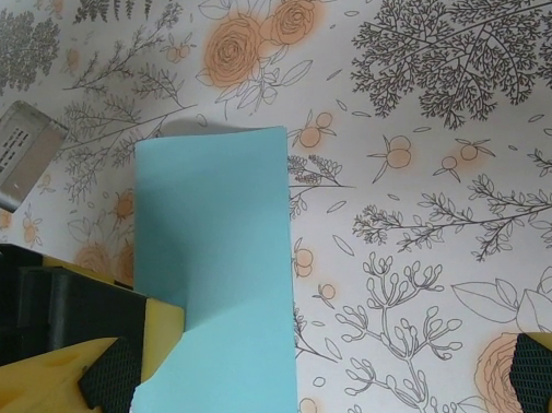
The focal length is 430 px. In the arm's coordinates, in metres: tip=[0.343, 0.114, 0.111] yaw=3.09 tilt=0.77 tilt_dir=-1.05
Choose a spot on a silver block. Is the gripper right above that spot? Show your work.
Silver block: pixel (15, 156)
Spot straight below the gripper: (431, 314)
Error right in the image ~ -0.141 m
Error up in the image ~ 0.066 m
Image right, in the arm's axes = (cos(yaw), sin(yaw)) = (cos(3.09), sin(3.09)) = (-0.999, 0.052)
Image up, in the arm's axes = (-sin(yaw), cos(yaw)) = (-0.052, -0.999)
Move = error right * image right + error up * image up = -0.141 * (-0.999, 0.052) + 0.066 * (-0.052, -0.999) = (0.137, -0.073) m
Target = tip + move = (0.343, 0.114) + (0.137, -0.073) = (0.480, 0.041) m
Length of the move = sqrt(0.137**2 + (-0.073)**2) = 0.155 m
Lined up (within 0.02 m)? 0.155 >= 0.02, so no
